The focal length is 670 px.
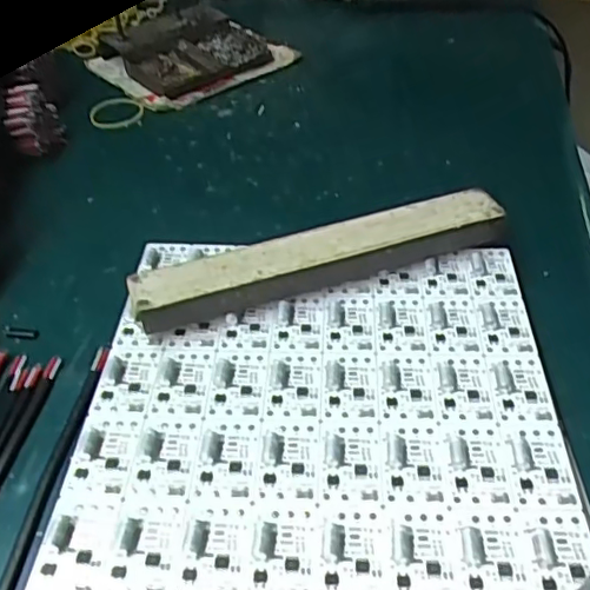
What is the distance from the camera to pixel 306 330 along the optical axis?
333 millimetres

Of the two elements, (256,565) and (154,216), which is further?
(154,216)

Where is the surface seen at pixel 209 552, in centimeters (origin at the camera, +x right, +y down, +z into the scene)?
(-3.2, 9.6, 25.0)

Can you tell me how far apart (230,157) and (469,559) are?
333 millimetres

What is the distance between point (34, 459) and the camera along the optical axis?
0.989ft

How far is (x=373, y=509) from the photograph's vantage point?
26.1 centimetres

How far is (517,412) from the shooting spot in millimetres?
292

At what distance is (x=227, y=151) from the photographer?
0.494 metres

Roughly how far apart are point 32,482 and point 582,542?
22.5cm

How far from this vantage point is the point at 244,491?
26.9 cm

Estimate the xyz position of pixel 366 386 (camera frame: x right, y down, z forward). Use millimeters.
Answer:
(33, 42, 305)

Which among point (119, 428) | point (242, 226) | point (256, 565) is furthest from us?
point (242, 226)

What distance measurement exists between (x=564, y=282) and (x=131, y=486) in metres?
0.259

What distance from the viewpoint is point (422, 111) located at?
2.183 feet

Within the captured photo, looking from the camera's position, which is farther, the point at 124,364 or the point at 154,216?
the point at 154,216

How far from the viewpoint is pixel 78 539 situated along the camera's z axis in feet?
0.835

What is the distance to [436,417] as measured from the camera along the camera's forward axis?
29.1cm

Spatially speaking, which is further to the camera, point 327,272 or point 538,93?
point 538,93

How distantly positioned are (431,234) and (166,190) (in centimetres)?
19.3

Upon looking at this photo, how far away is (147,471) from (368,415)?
96 millimetres

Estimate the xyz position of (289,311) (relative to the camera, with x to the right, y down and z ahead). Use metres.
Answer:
(-0.003, 0.008, 0.337)

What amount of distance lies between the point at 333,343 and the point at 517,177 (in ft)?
1.832

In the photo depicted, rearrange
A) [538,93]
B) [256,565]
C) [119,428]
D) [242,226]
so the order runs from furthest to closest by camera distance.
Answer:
[538,93], [242,226], [119,428], [256,565]
